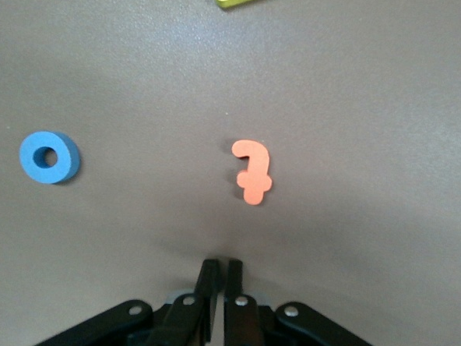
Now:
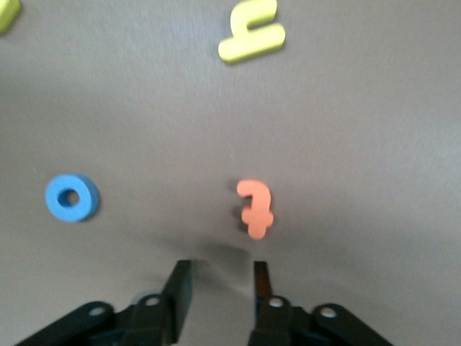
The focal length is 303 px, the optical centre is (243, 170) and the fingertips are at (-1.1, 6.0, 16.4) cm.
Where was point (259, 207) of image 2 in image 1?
[256, 169]
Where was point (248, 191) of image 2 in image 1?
[245, 152]
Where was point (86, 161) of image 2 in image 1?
[65, 118]
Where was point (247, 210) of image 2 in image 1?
[243, 173]
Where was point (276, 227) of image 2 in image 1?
[274, 192]
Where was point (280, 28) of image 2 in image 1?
out of view
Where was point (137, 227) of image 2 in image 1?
[122, 191]
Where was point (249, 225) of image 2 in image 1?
[245, 189]
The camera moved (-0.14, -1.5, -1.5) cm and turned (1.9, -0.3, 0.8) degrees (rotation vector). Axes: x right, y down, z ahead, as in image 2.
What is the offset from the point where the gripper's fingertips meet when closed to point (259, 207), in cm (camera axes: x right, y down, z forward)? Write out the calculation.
Same point in image 1: (256, 169)
Lens distortion: small
Without the rotation = (256, 169) rotated by (-1.9, 0.3, -0.8) degrees = (258, 179)
Parallax in y = 179 − 207 = -28 px
Pixels from centre = 179 − 170 = 9 px
Depth = (focal length × move down − pixels from centre × move ahead) / parallax = (303 × (-1.5) − 9 × (-1.5)) / (-28) = (-454.5 − (-13.5)) / (-28) = -441 / (-28) = 15.8 cm
Right of the camera = (x − centre x) × depth / focal length = (259 − 243) × 15.8 / 303 = 0.8 cm
Down from the camera = (y − centre y) × depth / focal length = (207 − 170) × 15.8 / 303 = 1.9 cm
Offset = (right, down, depth) − fingertips = (0.8, 1.9, 15.8) − (-1.1, 6.0, 16.4) = (1.9, -4.1, -0.6) cm
Would closing now pinch that exact spot? no
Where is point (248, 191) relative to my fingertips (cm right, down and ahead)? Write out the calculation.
Same point in image 1: (245, 152)
Lens distortion: small
Without the rotation = (245, 152) rotated by (-1.9, 0.3, -0.8) degrees = (246, 162)
Parallax in y = 162 − 191 = -29 px
Pixels from centre = 162 − 170 = -8 px
Depth = (focal length × move down − pixels from centre × move ahead) / parallax = (303 × (-1.5) − (-8) × (-1.5)) / (-29) = (-454.5 − 12) / (-29) = -466.5 / (-29) = 16.1 cm
Right of the camera = (x − centre x) × depth / focal length = (248 − 243) × 16.1 / 303 = 0.3 cm
Down from the camera = (y − centre y) × depth / focal length = (191 − 170) × 16.1 / 303 = 1.1 cm
Offset = (right, down, depth) − fingertips = (0.3, 1.1, 16.1) − (-1.1, 6.0, 16.4) = (1.4, -4.9, -0.3) cm
Would closing now pinch that exact spot? no
